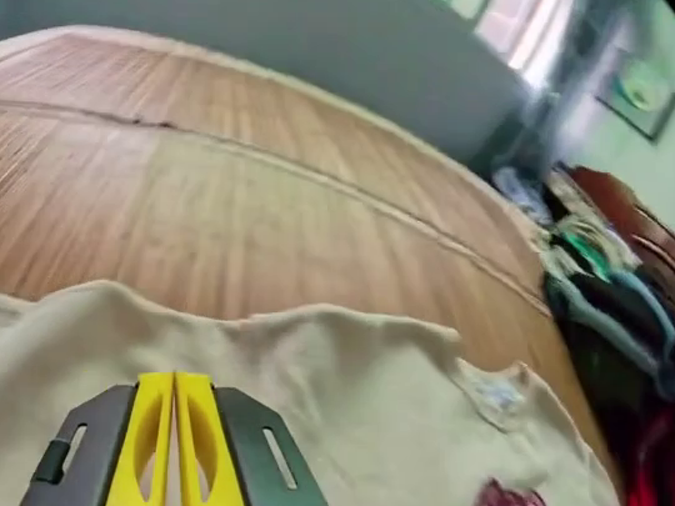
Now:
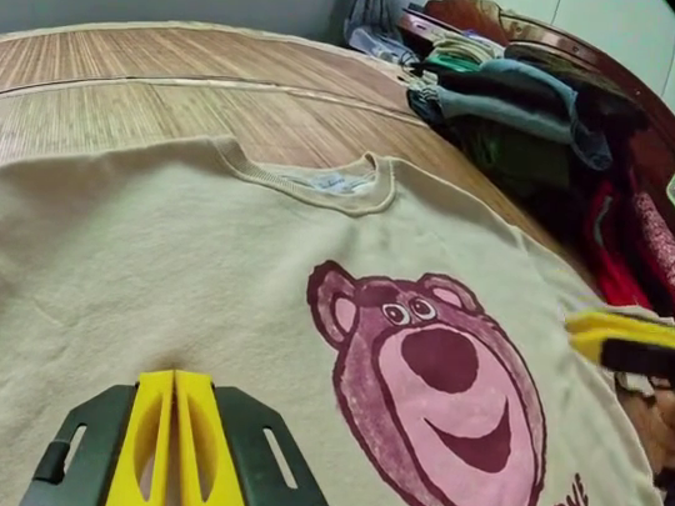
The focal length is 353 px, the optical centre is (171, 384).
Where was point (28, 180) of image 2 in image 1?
[341, 334]
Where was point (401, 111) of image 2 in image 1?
[536, 295]
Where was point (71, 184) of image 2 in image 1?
[362, 347]
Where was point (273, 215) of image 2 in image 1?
[465, 422]
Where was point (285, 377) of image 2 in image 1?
out of view
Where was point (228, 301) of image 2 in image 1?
[439, 499]
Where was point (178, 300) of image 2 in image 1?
[416, 491]
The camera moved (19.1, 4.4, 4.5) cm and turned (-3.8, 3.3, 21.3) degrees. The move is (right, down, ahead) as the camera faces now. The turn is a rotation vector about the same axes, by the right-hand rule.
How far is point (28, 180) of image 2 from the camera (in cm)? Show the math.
Match in image 1: (341, 334)
Lens distortion: too large to triangulate
Depth ~ 21.1 cm
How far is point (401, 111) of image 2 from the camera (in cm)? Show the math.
Match in image 1: (536, 295)
Lens distortion: too large to triangulate
Depth ~ 52.8 cm
